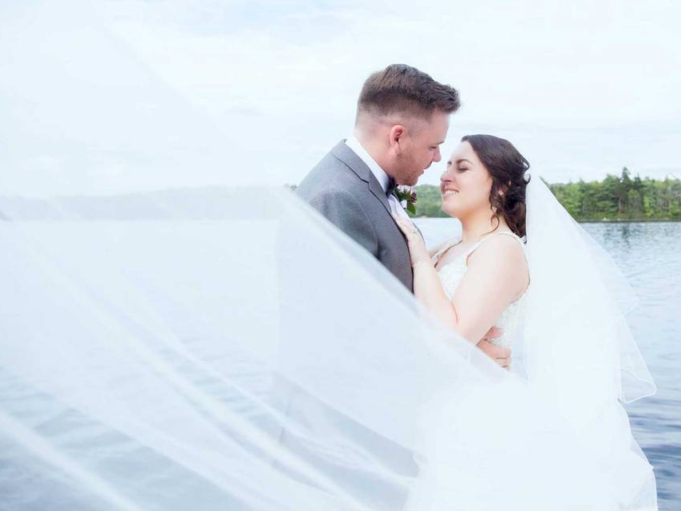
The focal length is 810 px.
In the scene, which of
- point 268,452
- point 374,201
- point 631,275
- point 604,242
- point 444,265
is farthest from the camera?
point 604,242

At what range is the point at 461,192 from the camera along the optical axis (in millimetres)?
3912

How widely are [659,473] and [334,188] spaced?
281 inches

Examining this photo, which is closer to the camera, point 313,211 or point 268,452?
point 268,452

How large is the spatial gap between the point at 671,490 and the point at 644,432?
2.27m

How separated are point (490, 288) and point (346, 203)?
912 millimetres

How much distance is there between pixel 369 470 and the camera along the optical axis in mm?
2320

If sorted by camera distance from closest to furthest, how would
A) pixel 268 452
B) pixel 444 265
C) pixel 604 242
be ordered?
1. pixel 268 452
2. pixel 444 265
3. pixel 604 242

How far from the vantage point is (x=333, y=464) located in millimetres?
2244

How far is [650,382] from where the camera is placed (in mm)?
4075

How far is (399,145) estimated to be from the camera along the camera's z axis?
3239 mm

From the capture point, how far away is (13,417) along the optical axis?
5.98ft

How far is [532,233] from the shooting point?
3950 mm

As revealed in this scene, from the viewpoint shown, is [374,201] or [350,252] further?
[374,201]

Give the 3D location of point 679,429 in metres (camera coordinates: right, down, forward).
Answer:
(4.34, 2.24, 10.39)

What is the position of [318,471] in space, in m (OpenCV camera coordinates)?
(-0.06, 0.58, 2.20)

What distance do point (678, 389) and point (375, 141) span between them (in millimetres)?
11181

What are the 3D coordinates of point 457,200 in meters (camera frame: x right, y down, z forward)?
(0.57, -0.27, 3.92)

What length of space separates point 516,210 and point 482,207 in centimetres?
17

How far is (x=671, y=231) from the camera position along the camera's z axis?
238 feet

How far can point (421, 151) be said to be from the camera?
3.29 m

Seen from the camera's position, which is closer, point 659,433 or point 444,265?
point 444,265

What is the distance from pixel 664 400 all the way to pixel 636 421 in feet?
4.69
